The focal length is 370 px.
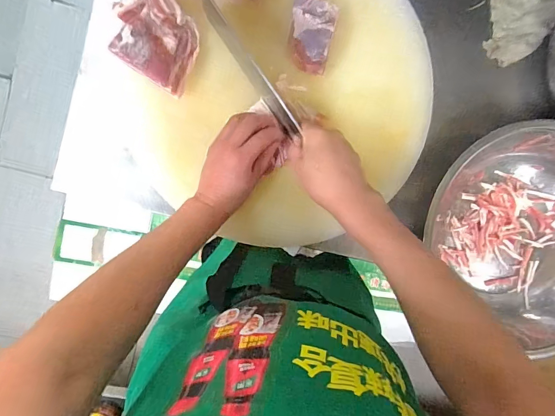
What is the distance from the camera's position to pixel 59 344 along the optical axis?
1.026ft

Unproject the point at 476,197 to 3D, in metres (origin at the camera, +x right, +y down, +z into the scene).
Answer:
(0.361, -0.019, 0.632)

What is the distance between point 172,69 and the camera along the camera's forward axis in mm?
487

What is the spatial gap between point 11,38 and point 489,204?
1.566 meters

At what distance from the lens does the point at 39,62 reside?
139.2 cm

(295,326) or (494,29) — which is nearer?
(295,326)

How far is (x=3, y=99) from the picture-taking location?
137.0cm

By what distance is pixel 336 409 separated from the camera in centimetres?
24.8

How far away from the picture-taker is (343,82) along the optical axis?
1.764 ft

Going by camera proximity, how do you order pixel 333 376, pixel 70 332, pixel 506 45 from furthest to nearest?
pixel 506 45 > pixel 70 332 > pixel 333 376

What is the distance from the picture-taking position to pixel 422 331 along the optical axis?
1.208 ft

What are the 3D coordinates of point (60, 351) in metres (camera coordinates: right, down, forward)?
(-0.173, 0.116, 0.312)

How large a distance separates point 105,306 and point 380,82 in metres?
0.455

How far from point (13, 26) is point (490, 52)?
147.8cm

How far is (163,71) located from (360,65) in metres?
0.275

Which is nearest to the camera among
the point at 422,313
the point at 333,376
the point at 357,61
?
the point at 333,376

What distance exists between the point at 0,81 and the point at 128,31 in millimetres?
1196

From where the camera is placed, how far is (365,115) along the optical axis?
536 mm

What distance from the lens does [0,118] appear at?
1380 mm

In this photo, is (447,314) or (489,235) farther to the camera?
(489,235)

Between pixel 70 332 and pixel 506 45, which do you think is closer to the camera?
pixel 70 332

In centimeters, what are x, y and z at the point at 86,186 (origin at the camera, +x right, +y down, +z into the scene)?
(-69.5, -7.9, 142.4)

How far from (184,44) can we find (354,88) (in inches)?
9.50
